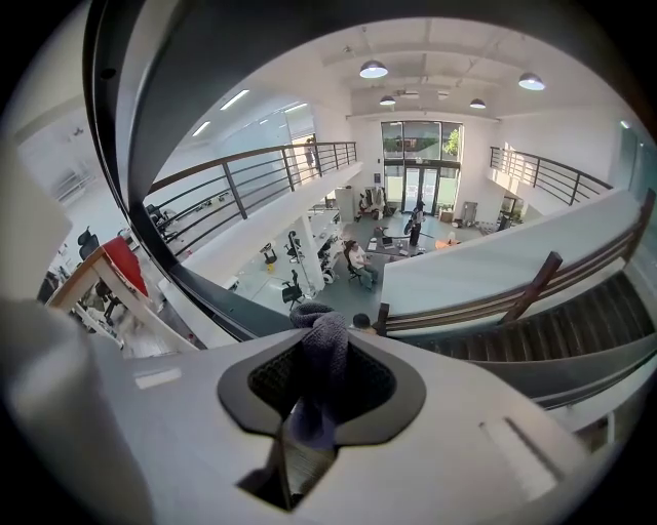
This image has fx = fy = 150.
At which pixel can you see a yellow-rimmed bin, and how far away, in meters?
Yellow-rimmed bin not found.
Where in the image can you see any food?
Not in the image.
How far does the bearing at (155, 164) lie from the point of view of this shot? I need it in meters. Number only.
Not visible.
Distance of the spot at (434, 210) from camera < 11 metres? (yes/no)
Yes.
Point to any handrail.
(232, 190)
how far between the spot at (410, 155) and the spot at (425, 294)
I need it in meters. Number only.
6.17
